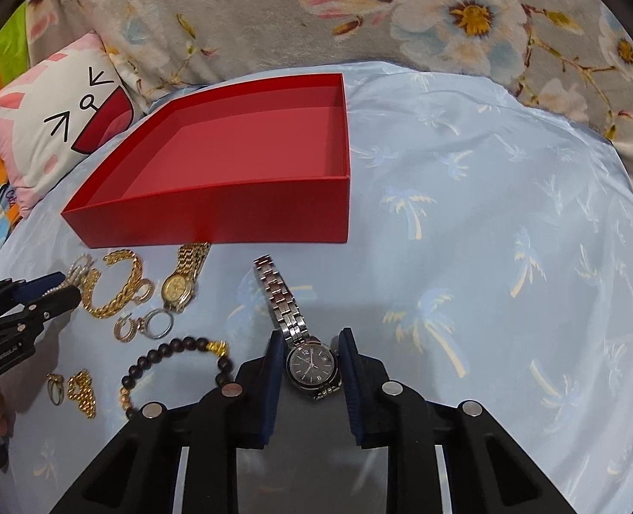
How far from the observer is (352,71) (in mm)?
346

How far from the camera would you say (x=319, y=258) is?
0.160m

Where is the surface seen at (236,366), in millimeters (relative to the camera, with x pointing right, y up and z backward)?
(-40, -54, -120)

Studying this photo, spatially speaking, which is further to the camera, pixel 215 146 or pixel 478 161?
pixel 215 146

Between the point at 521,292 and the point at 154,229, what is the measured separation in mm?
251

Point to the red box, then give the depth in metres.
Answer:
(233,217), 0.152 metres

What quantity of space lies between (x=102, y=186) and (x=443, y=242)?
309mm

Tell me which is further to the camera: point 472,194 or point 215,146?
point 215,146

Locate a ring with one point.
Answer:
(54,389)

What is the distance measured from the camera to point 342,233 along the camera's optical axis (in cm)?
15.8

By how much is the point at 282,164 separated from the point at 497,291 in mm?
198

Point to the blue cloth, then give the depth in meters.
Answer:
(482,243), 0.156 meters

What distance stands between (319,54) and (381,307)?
44.0 centimetres

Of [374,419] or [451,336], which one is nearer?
[374,419]

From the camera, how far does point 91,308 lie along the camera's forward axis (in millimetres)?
144

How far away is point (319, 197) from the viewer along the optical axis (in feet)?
0.450

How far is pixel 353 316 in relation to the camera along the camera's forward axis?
13.4 cm

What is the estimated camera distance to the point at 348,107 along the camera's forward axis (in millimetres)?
301

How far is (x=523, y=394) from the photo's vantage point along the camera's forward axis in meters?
0.094

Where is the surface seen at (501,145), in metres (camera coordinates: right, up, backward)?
(0.205, 0.128, -0.225)
